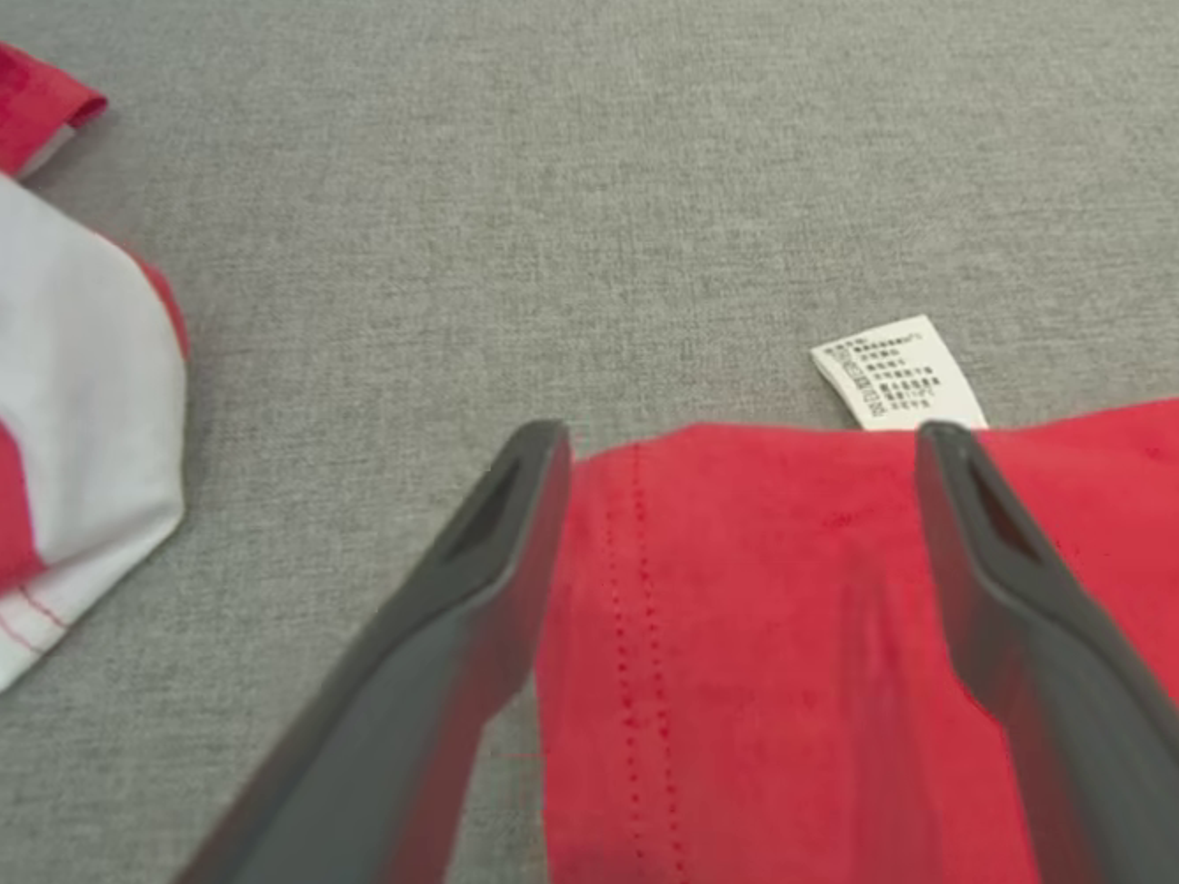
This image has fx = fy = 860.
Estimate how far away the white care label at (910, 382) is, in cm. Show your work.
Actual span ≈ 2.5 cm
Endpoints: (843, 405), (959, 366)
Span in the image = √((959 − 843)² + (405 − 366)²) = 122 px
Depth = focal length × actual span / span in the image = 860 × 2.5 / 122 = 17.6 cm
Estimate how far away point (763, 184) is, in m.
0.194
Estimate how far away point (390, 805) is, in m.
0.063
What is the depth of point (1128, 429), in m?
0.164
